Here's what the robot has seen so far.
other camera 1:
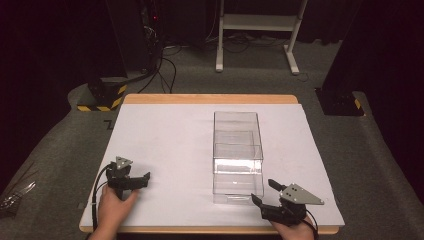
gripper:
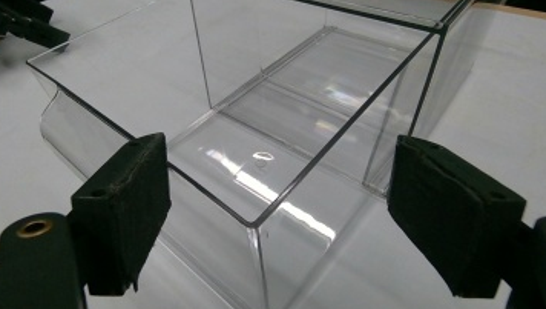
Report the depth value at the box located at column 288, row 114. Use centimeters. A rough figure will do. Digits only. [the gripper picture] 28
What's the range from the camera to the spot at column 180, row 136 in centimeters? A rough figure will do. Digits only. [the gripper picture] 26
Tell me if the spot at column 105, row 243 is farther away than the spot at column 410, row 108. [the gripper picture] nope
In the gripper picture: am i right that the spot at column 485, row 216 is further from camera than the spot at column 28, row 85 nope
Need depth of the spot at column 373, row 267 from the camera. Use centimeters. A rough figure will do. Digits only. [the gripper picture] 18
